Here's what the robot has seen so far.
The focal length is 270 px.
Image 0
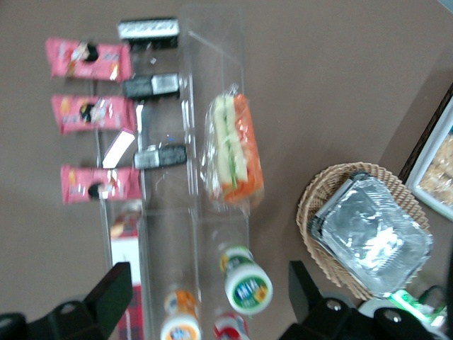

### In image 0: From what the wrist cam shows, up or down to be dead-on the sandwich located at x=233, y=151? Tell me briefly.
Up, in its own frame.

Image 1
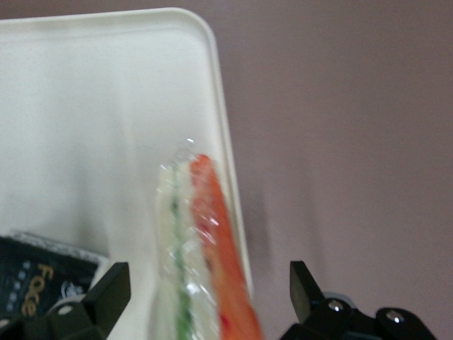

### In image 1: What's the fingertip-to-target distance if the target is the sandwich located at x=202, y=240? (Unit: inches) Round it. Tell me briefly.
The sandwich located at x=202, y=240 is 1 inch away.

